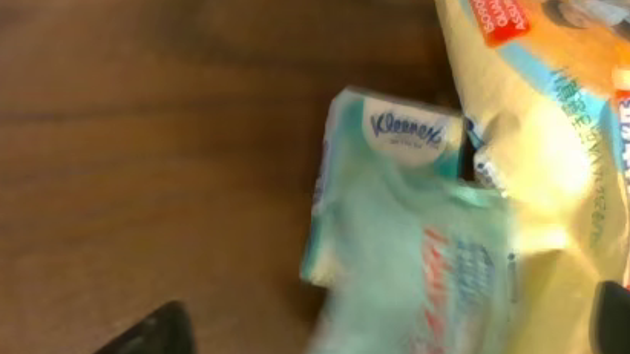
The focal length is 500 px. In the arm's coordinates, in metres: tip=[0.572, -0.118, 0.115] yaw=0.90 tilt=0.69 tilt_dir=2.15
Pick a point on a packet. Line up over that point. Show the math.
Packet: at (379, 124)
Spot straight below the gripper: (311, 296)
Offset right in the picture ≈ 0.021 m
Offset up in the picture ≈ 0.067 m
Picture right, in the arm's axes = (cos(yaw), sin(yaw)) = (cos(0.90), sin(0.90)) = (0.622, 0.783)
Picture up, in the arm's axes = (-sin(yaw), cos(yaw)) = (-0.783, 0.622)
Move = offset right · picture right + offset up · picture up = 0.021 · (0.622, 0.783) + 0.067 · (-0.783, 0.622) = (-0.039, 0.058) m
Target = tip + move = (0.572, -0.118) + (-0.039, 0.058) = (0.533, -0.060) m
Length of the move = √((-0.039)² + 0.058²) = 0.070 m
Lined up before moving (within 0.02 m)? 0.070 ≥ 0.02, so no
